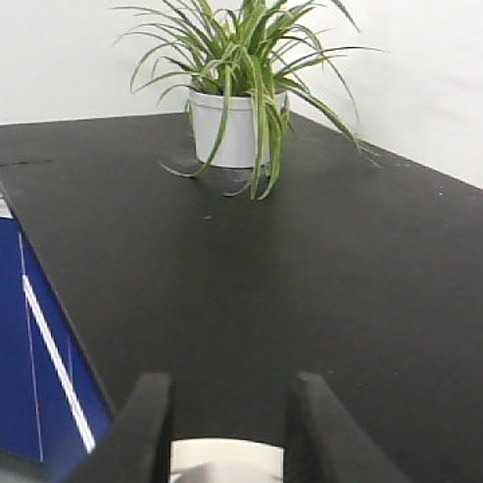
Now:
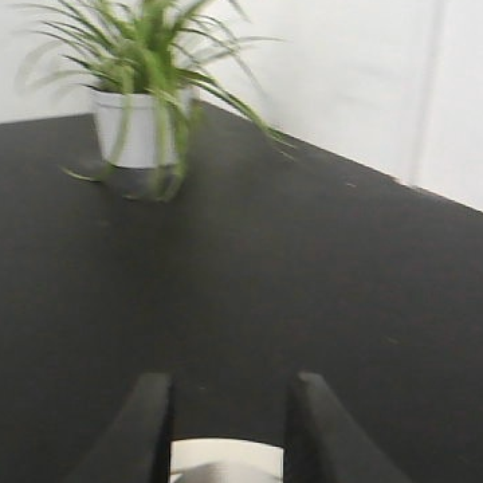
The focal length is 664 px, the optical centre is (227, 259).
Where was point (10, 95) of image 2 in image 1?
[104, 93]
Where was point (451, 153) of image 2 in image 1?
out of view
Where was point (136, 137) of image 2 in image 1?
[233, 138]
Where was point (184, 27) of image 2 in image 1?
[285, 34]
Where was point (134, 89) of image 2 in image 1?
[234, 91]
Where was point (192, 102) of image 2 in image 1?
[282, 109]
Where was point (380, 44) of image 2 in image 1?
[476, 59]
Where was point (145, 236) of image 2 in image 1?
[247, 232]
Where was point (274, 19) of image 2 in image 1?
[365, 30]
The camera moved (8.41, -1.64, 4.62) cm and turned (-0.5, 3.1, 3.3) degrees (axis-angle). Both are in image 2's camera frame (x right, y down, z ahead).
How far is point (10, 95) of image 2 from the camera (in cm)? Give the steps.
In image 1: (104, 93)
Lens distortion: small
Without the rotation = (104, 93) rotated by (0.5, -3.1, -3.3) degrees = (56, 93)
Shift in x = 56 − 10 = 46 px
Pixels from centre = 56 − 227 = -171 px
Depth = (focal length × move right − pixels from centre × move ahead) / shift = (664 × 8.41 − (-171) × 4.62) / 46 = (5584.24 − (-790.02)) / 46 = 6374.26 / 46 = 138.6 cm
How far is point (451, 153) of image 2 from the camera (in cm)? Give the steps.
In image 1: out of view, so can't triangulate
Estimated depth ≈ 97.6 cm
